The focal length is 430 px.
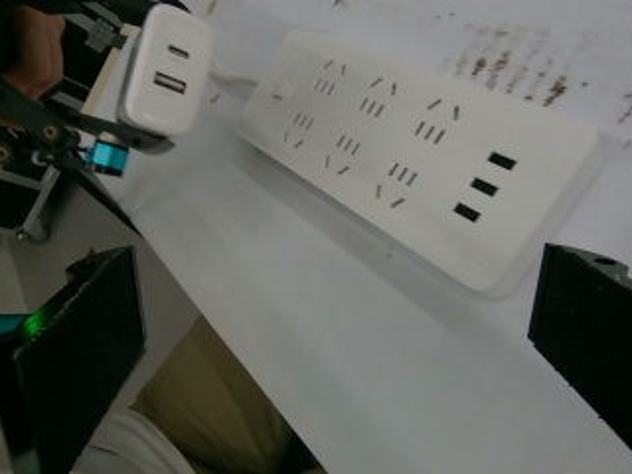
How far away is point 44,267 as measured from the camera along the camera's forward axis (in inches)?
80.97

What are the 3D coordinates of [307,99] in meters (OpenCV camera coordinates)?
(-0.006, -0.089, 0.278)

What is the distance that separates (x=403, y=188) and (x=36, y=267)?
2.411 m

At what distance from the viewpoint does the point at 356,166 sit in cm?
24.6

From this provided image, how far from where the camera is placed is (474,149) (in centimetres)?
21.0

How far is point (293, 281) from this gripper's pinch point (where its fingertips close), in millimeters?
176

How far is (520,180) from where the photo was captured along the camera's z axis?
7.67 inches

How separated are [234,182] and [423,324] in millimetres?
188

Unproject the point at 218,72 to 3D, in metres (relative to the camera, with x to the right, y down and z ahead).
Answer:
(-0.090, -0.152, 0.389)

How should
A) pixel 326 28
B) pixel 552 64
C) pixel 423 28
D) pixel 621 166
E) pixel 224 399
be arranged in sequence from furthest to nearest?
pixel 224 399 > pixel 326 28 > pixel 423 28 > pixel 552 64 > pixel 621 166

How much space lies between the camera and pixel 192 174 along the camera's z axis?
0.375 meters

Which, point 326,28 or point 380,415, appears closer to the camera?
point 380,415

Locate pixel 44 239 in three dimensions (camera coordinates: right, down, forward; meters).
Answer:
(-1.409, 0.015, 2.127)

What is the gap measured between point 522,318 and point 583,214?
0.183ft

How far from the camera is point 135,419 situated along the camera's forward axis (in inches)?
20.84

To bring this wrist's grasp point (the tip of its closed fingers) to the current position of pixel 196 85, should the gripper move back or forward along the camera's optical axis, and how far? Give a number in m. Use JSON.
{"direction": "forward", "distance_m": 0.058}

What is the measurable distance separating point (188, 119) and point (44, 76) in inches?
4.25

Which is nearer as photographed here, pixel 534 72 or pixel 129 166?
pixel 534 72

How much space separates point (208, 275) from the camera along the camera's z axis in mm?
334

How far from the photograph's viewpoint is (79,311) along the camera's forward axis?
0.238ft

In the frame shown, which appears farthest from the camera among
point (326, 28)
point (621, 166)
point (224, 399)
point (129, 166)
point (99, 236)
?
point (99, 236)

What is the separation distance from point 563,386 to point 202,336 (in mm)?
414

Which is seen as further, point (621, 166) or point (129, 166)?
point (129, 166)

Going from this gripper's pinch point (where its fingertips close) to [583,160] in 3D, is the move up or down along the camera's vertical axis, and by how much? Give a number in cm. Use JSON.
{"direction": "up", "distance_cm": 4.0}

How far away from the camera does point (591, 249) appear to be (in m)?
0.200

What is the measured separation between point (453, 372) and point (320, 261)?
0.102 metres

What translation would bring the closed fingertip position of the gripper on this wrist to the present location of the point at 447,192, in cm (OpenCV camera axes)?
(6.2, -3.0, 10.0)
